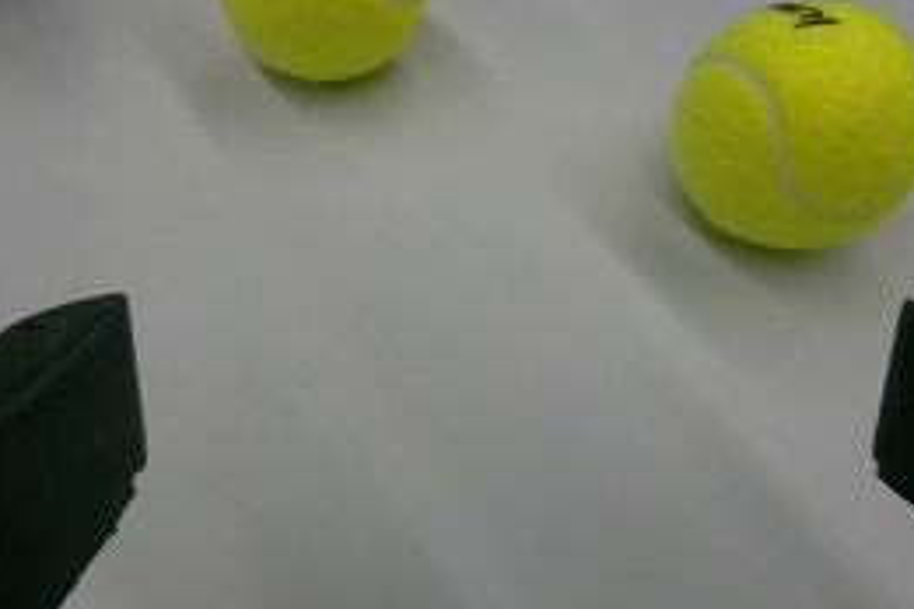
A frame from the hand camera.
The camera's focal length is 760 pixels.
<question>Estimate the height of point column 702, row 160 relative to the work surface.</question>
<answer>approximately 3.0 centimeters</answer>
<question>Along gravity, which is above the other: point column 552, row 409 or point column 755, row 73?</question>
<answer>point column 755, row 73</answer>
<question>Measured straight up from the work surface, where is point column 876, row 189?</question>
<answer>approximately 4.0 centimeters</answer>
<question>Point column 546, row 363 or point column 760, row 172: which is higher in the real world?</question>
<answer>point column 760, row 172</answer>
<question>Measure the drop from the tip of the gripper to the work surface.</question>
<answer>approximately 7.2 centimeters</answer>
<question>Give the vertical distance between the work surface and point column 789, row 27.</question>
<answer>approximately 6.3 centimeters</answer>
